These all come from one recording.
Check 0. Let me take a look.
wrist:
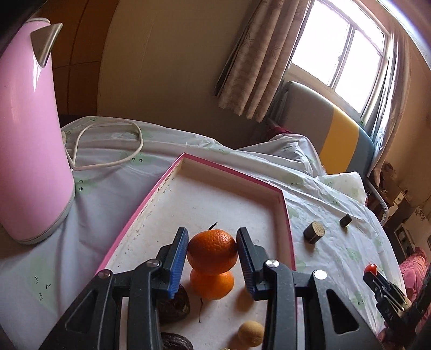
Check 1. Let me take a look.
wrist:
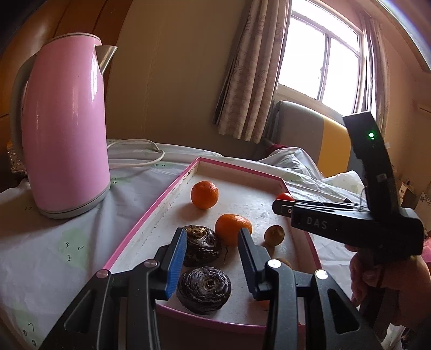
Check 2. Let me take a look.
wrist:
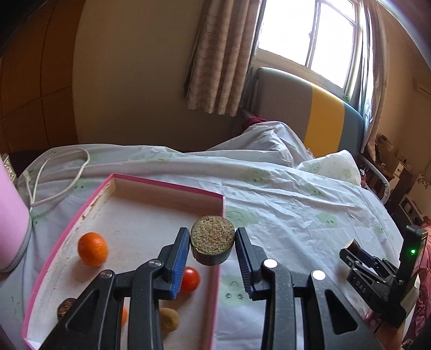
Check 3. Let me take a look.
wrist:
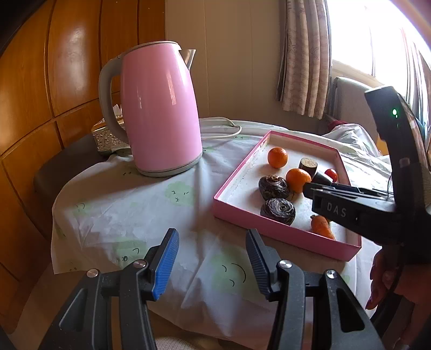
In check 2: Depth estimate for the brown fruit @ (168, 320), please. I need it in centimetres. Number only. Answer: 10.4
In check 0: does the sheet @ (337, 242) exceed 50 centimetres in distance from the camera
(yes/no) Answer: No.
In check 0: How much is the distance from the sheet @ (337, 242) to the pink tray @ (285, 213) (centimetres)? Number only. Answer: 18.8
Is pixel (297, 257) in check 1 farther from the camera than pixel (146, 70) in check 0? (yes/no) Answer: No.
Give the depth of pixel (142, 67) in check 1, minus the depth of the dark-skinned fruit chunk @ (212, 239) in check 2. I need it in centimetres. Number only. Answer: 90.8
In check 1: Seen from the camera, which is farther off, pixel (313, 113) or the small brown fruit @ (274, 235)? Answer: pixel (313, 113)
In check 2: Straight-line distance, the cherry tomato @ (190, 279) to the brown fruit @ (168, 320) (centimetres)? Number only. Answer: 4.8
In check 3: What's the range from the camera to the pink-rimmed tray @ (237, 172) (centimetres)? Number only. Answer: 24.3
